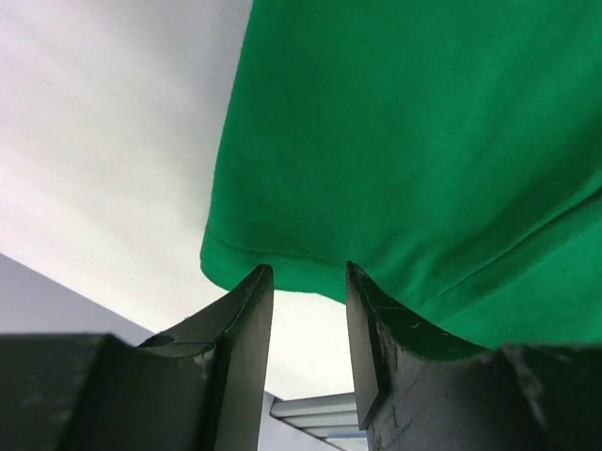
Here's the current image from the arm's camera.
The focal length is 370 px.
what depth is the hem at (299, 273) at
In centimeters, please. -> 17
Between the hem at (299, 273) and the spot at pixel (335, 262), how far is it in centimeters? -> 2
What is the distance between the spot at pixel (583, 87) and the spot at pixel (238, 308), measured point to point in centimeters? -> 10
